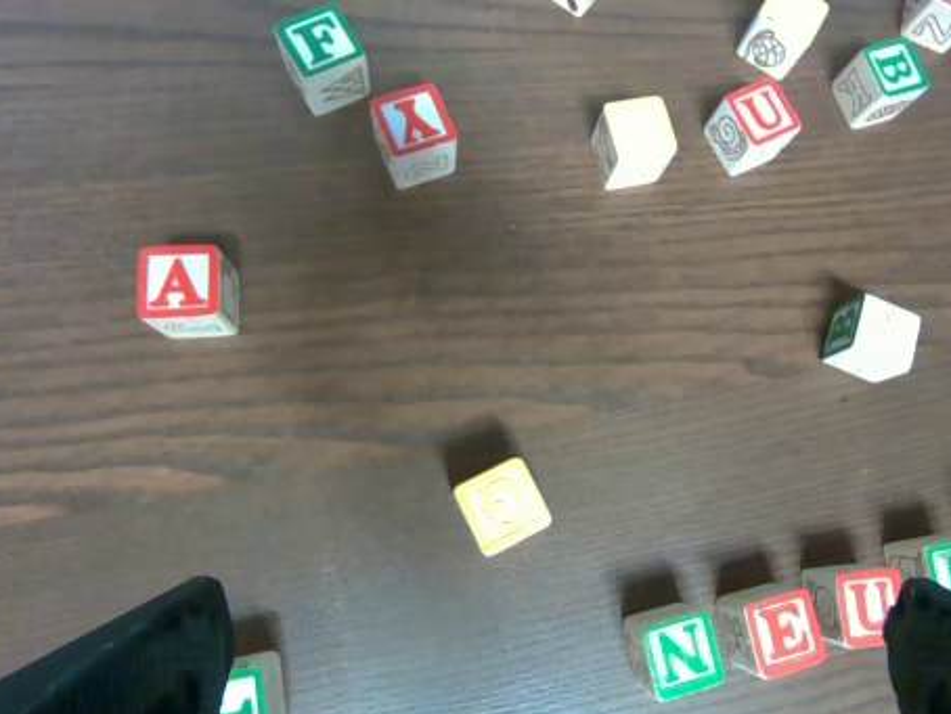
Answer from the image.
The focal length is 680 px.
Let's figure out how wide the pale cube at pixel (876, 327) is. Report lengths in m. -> 0.039
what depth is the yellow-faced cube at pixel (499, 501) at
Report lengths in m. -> 0.270
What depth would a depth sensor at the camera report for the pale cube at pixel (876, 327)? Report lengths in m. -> 0.314
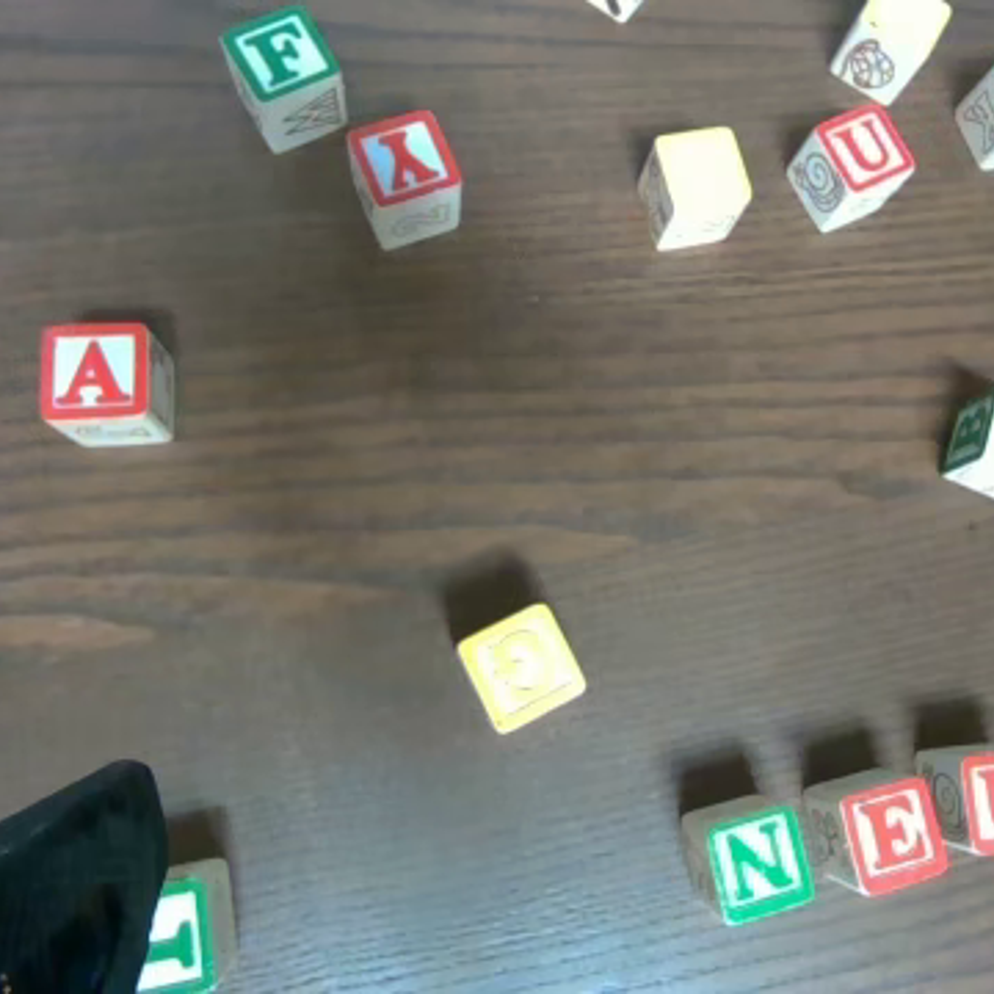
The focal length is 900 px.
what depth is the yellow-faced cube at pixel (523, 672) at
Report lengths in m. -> 0.271
